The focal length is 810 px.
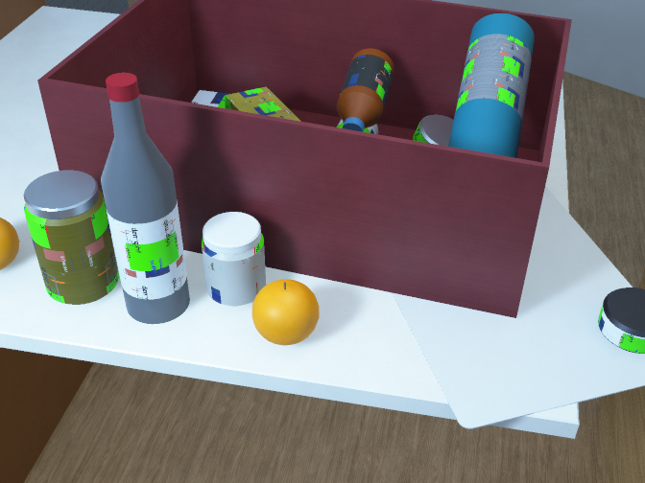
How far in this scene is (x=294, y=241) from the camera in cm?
100.4

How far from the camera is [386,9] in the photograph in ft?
3.937

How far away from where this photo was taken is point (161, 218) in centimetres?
88.0

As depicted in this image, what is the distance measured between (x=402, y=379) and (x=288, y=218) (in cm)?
24.0

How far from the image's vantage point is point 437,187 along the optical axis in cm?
89.2

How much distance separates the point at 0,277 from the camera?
3.379ft

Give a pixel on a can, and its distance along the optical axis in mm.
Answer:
[636,320], 920 mm

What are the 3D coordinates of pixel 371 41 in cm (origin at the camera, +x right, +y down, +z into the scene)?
(7.6, -30.8, 123.9)

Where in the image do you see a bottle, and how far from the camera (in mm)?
[142, 213], 864 mm

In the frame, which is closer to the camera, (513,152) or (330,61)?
(513,152)

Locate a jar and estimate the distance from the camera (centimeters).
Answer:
[233,258], 93.8 centimeters

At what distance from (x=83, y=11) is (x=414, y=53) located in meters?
0.782

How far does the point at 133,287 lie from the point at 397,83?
0.562 m

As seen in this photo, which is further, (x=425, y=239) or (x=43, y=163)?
(x=43, y=163)

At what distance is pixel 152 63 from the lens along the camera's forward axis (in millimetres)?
1219

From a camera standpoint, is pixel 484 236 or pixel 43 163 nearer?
pixel 484 236

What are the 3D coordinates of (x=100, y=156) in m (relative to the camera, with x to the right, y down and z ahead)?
(-0.275, -0.105, 1.014)

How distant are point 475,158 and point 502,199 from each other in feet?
0.192

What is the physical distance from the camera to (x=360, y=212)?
945 millimetres

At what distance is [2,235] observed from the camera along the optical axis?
1006mm
